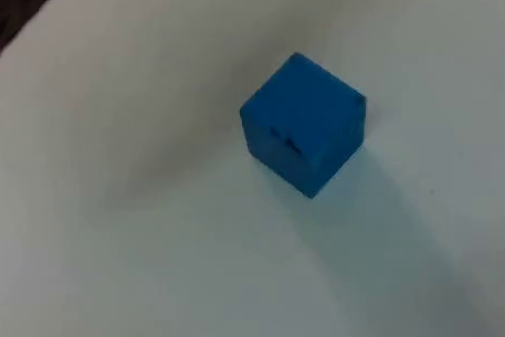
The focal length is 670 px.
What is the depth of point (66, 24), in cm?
44.5
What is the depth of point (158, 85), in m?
0.423
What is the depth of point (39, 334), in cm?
36.5
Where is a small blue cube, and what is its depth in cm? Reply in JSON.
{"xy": [305, 117], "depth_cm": 35.2}
